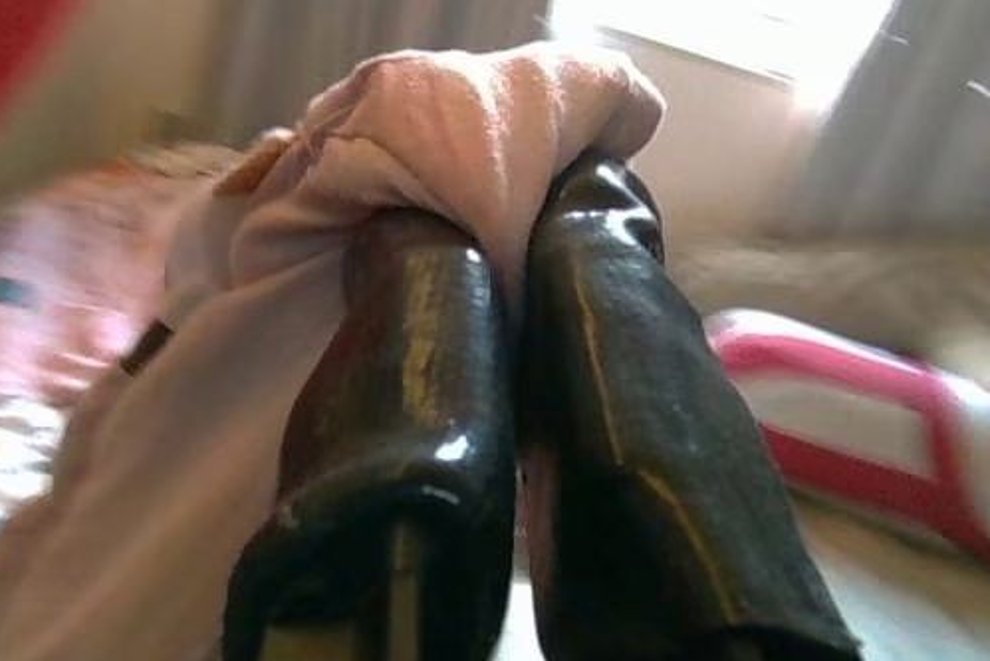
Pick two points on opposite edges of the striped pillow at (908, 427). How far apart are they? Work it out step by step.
True size ~ 21.0 cm
Opposite edges: (883, 524), (926, 363)
Size in pixels = sqrt((926 - 883)**2 + (524 - 363)**2) = 167 px
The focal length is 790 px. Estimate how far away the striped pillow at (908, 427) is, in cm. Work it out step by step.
Depth = focal length * true size / size in pixels = 790 * 21.0 / 167 = 99.3 cm
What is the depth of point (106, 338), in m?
0.851
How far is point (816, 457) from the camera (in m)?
0.963
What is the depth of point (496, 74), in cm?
9.0
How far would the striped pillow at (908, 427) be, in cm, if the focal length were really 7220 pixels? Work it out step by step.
Depth = focal length * true size / size in pixels = 7220 * 21.0 / 167 = 907.9 cm
